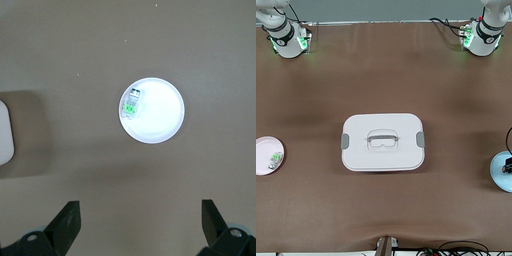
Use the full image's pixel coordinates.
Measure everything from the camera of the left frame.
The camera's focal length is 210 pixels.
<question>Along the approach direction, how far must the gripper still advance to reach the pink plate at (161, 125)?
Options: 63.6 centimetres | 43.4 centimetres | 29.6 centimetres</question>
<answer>43.4 centimetres</answer>
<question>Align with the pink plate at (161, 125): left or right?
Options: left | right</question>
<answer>right</answer>
